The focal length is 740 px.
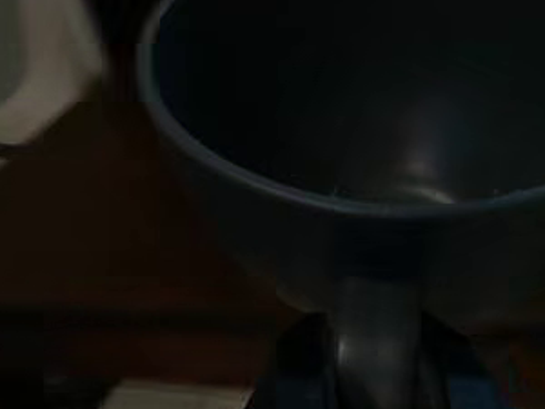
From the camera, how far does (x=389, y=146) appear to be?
18.2 cm

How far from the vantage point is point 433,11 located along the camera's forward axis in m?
0.167

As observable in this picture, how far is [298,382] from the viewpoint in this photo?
8.3 centimetres

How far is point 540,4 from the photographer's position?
151mm

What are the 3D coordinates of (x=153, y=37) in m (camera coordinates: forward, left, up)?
(0.128, 0.020, 0.028)

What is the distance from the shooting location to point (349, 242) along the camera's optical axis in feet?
0.333

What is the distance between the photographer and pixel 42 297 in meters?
0.385

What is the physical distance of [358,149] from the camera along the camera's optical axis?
0.182 meters

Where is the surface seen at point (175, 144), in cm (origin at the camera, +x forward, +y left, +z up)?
(11.4, 1.5, 0.9)

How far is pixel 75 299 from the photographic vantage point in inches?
14.72

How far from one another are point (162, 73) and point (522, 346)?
0.217 metres

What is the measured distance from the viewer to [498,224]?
0.097 metres

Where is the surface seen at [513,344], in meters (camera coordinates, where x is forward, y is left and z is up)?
(0.293, -0.096, -0.056)
